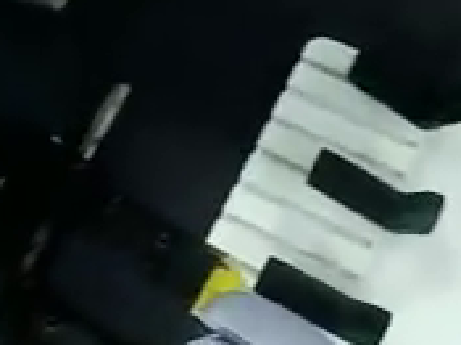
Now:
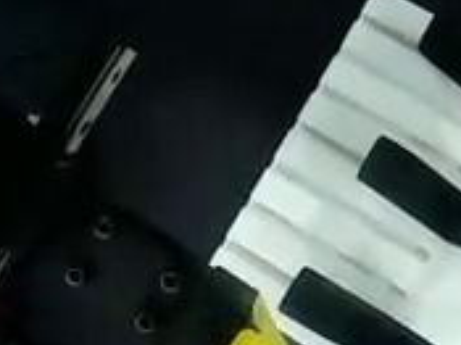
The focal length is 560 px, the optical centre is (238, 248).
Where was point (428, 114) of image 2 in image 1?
[362, 131]
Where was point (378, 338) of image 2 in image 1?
[333, 309]
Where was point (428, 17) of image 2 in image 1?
[354, 52]
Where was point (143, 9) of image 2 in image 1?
[126, 66]
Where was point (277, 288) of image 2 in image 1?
[249, 278]
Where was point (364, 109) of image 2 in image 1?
[309, 132]
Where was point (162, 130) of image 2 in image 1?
[147, 163]
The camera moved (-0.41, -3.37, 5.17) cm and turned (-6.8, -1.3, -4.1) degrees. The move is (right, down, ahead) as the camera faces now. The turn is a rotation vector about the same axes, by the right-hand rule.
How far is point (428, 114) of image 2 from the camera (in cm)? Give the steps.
Same point in image 1: (362, 131)
Lens distortion: too large to triangulate
Estimated depth ≈ 22.7 cm
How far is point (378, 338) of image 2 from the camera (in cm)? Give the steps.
Same point in image 1: (333, 309)
Lens distortion: small
Without the rotation = (333, 309) rotated by (6.8, 1.3, 4.1) degrees = (343, 250)
Shift in y = 250 - 338 = -88 px
Pixels from centre = 250 - 248 = 2 px
Depth = (focal length × move down - pixels from centre × move ahead) / shift = (560 × (-3.37) - 2 × 5.17) / (-88) = (-1887.2 - 10.34) / (-88) = -1897.54 / (-88) = 21.6 cm
